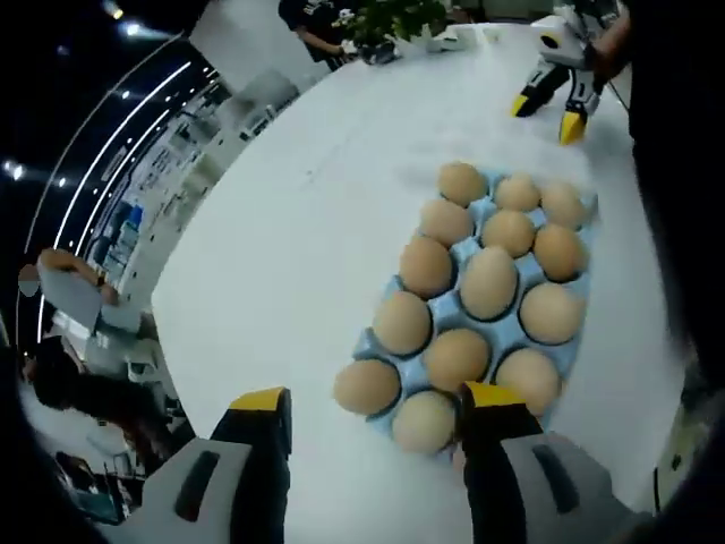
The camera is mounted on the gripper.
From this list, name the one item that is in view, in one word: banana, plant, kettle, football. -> Plant
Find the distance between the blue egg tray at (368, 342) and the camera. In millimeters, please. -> 172
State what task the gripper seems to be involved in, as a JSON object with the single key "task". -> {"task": "handling eggs in a tray"}
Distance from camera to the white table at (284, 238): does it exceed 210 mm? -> yes
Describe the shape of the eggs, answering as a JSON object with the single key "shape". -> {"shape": "oval"}
